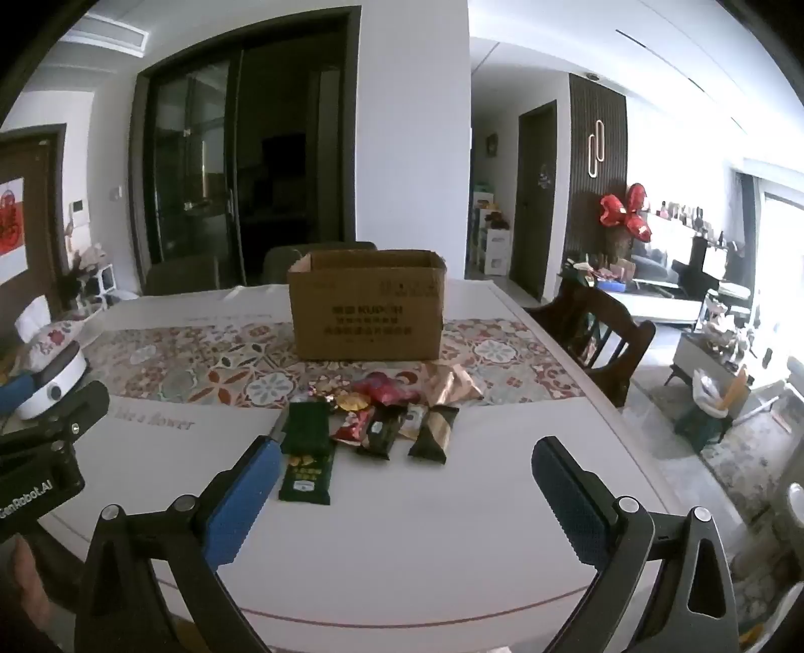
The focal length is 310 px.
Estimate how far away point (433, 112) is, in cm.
125.4
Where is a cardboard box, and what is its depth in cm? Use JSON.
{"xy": [367, 306], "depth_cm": 44.3}
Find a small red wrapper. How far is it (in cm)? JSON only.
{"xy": [351, 426], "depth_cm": 33.6}
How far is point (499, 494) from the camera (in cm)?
27.3
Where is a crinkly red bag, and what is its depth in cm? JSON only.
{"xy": [384, 389], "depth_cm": 38.7}
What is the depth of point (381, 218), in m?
1.51
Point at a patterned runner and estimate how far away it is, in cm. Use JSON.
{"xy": [211, 361], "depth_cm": 48.1}
